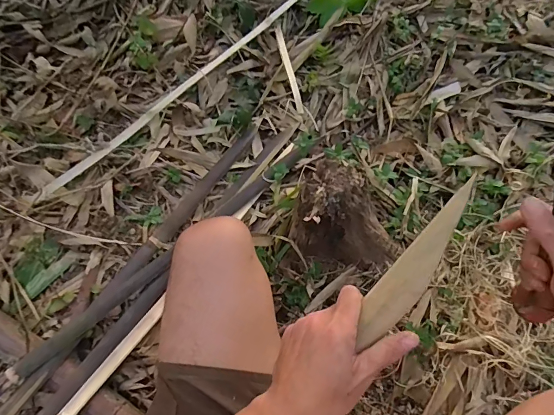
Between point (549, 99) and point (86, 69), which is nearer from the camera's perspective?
point (549, 99)

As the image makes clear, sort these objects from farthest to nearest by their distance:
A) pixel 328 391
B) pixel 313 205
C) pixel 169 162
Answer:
pixel 169 162
pixel 313 205
pixel 328 391

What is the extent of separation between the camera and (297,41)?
45.34 inches

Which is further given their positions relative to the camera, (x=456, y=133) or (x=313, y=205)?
(x=456, y=133)

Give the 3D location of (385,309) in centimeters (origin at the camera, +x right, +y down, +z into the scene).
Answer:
(9.5, 8.9, 32.5)

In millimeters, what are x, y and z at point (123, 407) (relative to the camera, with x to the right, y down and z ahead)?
(-272, 358, 711)

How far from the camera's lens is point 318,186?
0.671 metres

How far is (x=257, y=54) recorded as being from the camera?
3.798 ft

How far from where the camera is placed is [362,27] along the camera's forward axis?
3.741 ft

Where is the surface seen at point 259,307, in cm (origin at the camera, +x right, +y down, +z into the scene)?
(-2.1, 12.1, 46.4)

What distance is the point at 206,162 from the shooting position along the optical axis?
98.9 centimetres

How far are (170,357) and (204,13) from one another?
3.707 ft

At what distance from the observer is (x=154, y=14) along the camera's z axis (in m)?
1.238

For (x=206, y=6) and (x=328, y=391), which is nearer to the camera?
(x=328, y=391)

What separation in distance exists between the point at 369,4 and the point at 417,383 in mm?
1075

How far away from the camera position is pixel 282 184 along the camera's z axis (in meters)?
0.951

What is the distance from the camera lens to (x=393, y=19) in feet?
3.519

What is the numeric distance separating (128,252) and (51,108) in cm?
57.2

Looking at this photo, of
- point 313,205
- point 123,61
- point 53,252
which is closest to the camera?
point 313,205

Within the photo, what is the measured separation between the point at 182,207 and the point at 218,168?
0.138 meters

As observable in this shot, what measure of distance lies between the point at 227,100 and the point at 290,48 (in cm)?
25.5

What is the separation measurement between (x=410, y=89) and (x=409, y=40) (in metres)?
0.170

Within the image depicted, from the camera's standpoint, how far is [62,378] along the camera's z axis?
29.71 inches
